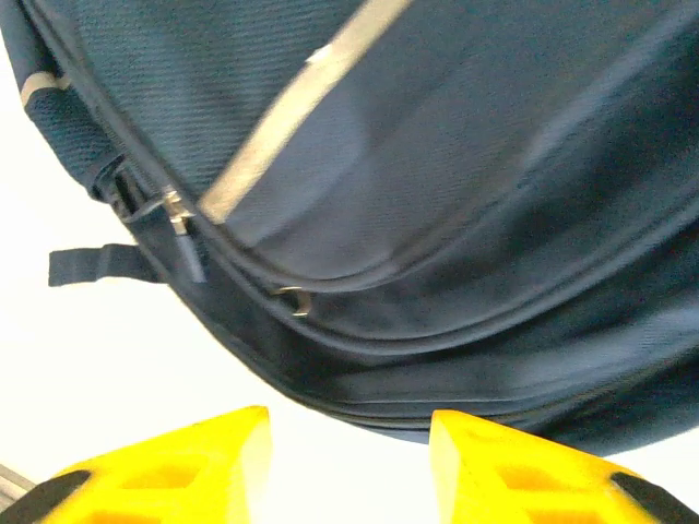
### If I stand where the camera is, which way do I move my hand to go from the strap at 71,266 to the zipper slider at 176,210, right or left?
Right

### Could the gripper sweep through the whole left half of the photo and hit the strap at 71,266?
Yes

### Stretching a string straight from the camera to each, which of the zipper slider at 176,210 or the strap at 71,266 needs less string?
The zipper slider

